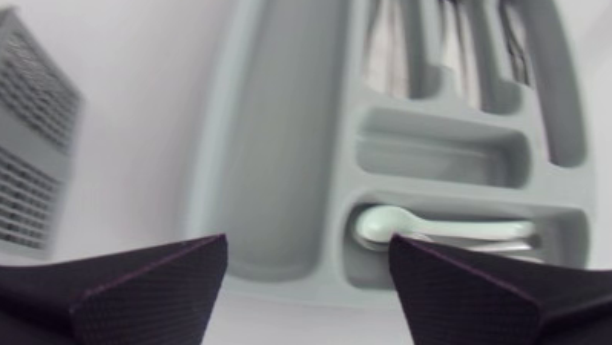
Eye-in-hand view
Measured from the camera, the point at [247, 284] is 181 mm away.
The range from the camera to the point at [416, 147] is 232 mm.
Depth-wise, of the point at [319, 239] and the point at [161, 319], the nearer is the point at [161, 319].
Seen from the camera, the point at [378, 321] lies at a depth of 207 mm.
